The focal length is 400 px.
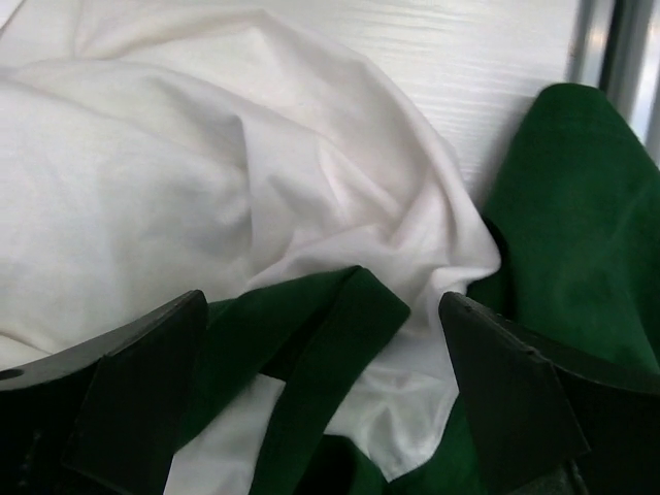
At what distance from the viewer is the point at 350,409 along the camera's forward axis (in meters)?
0.197

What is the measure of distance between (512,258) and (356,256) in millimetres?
66

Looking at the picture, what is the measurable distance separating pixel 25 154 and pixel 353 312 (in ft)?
0.511

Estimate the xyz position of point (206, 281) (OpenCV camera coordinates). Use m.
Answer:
(-0.065, 0.015, 0.209)

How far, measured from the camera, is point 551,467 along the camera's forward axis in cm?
7.8

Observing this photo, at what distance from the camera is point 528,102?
0.197 meters

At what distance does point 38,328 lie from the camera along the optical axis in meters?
0.214

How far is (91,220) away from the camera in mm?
186

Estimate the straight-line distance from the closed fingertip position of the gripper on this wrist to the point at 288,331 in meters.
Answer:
0.030

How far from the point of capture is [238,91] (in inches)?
7.87

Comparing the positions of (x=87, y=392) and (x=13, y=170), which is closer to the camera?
(x=87, y=392)

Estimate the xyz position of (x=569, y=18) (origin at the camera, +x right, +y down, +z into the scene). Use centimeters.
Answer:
(11.6, -11.4, 19.4)

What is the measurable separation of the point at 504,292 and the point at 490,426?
0.265 feet

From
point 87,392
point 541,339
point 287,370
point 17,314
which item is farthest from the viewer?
point 17,314

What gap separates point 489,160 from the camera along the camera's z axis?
200mm

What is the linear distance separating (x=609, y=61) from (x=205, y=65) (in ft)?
0.653

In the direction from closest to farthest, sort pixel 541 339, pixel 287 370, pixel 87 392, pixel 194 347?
pixel 87 392 → pixel 541 339 → pixel 194 347 → pixel 287 370

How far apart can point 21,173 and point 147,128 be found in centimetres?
5.8

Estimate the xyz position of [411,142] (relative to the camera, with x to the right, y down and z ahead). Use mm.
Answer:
(38, -51, 188)

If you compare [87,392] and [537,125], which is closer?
[87,392]

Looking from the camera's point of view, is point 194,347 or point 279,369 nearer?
point 194,347

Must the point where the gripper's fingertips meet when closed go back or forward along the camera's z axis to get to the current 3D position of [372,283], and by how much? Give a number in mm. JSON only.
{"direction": "forward", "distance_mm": 22}

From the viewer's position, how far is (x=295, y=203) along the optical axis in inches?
7.21

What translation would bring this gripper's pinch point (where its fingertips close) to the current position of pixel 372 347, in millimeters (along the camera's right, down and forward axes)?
(20, 22, 25)

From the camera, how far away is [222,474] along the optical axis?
0.172 m

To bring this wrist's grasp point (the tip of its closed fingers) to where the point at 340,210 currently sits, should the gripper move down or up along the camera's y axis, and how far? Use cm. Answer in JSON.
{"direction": "up", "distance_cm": 3.8}
